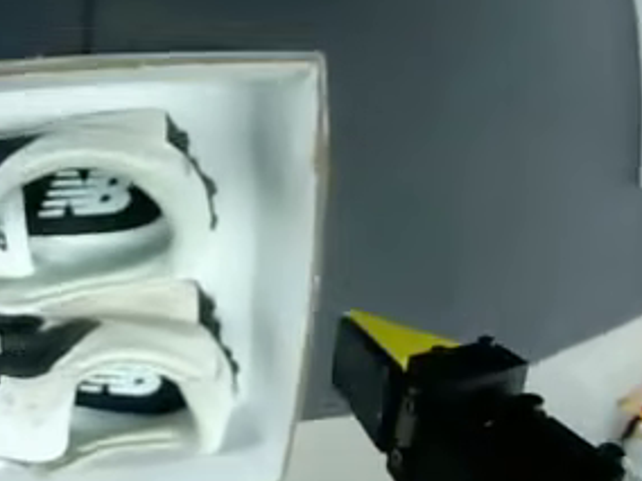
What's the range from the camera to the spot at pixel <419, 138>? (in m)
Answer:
Close to 0.378 meters.
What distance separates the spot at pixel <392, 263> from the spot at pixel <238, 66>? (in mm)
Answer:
Around 254 millimeters.
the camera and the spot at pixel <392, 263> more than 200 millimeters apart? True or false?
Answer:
true
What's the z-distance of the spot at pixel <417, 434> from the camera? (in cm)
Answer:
It's roughly 8.4 centimeters from the lens.
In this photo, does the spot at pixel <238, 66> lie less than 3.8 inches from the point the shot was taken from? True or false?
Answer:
false
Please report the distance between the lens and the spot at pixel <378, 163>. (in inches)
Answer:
It's roughly 14.5 inches from the lens.
